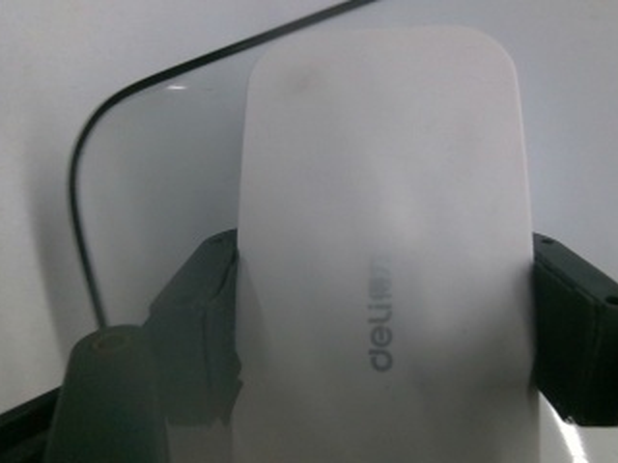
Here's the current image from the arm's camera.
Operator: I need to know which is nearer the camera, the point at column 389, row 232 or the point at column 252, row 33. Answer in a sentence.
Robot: Of the point at column 389, row 232 and the point at column 252, row 33, the one in front from the camera's view is the point at column 389, row 232.
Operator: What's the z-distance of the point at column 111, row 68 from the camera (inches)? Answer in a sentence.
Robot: The point at column 111, row 68 appears at a camera distance of 7.2 inches.
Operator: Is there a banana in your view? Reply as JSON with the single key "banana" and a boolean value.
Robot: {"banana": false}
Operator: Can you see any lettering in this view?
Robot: Yes, there is lettering in view.
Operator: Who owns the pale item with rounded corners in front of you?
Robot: Can't tell from the photo.
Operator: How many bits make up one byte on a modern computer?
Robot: One byte is made up of eight bits.
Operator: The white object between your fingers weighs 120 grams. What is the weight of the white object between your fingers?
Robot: The white object weighs 120 grams.
